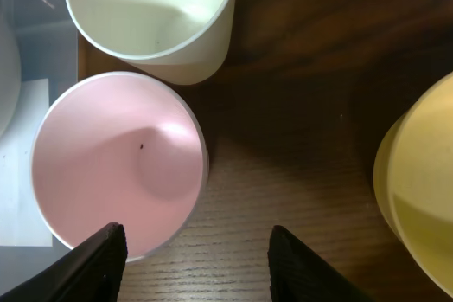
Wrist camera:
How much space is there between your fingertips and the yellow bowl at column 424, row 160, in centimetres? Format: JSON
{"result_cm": 15}
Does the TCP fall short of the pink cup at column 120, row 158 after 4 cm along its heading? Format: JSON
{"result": true}
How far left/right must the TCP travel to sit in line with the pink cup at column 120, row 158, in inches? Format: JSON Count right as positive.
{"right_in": -2}
